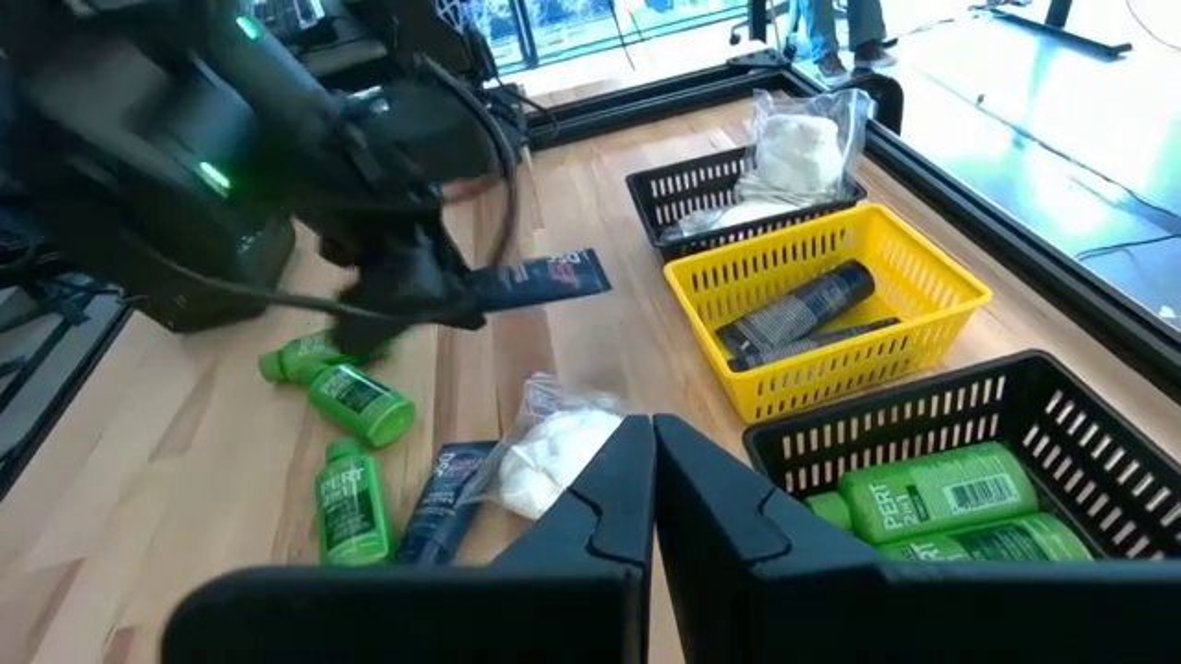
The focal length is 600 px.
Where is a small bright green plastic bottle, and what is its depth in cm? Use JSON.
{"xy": [358, 541], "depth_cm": 30.6}
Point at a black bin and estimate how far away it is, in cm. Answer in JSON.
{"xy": [1015, 403], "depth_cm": 29.4}
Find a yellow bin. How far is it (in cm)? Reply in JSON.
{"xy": [731, 277], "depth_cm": 39.7}
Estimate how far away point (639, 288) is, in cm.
46.5
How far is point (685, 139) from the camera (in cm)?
64.8
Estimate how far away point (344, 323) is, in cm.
26.5
